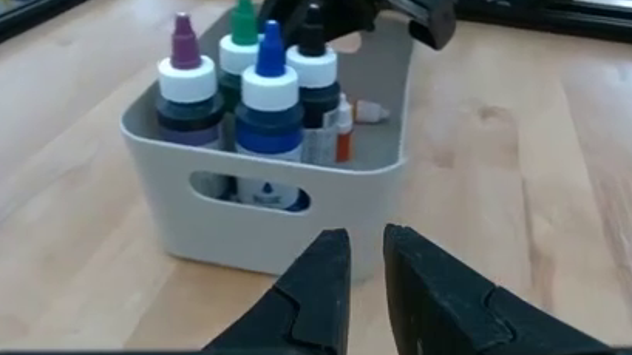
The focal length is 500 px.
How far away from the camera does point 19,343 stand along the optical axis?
0.236m

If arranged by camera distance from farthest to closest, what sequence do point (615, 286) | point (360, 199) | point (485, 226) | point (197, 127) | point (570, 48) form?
point (570, 48)
point (485, 226)
point (615, 286)
point (197, 127)
point (360, 199)

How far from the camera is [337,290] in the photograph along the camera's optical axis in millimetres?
75

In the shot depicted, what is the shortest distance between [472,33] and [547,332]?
0.559 meters

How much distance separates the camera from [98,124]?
1.254 ft

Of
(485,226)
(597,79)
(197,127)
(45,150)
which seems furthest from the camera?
(597,79)

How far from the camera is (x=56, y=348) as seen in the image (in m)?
0.235

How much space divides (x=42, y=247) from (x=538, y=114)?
38.2 centimetres

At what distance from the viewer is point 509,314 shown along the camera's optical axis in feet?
0.218

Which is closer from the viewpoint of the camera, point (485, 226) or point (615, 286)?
point (615, 286)

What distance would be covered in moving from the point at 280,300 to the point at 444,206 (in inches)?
10.61

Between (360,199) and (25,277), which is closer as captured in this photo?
(360,199)

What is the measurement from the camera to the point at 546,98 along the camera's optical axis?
17.68 inches

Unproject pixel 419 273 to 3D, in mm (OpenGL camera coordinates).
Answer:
(16, -15, -81)

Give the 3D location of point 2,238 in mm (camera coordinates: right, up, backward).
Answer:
(-180, -35, -286)

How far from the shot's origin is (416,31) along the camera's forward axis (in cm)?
30.4

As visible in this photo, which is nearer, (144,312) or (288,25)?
(144,312)

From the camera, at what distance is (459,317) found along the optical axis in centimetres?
6.6

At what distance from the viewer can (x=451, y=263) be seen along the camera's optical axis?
8.5cm

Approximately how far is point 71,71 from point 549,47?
491 mm

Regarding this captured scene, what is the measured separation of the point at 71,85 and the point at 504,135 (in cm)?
36.6

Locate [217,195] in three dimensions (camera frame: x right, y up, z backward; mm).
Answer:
(-49, -8, -246)

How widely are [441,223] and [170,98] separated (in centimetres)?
17.8
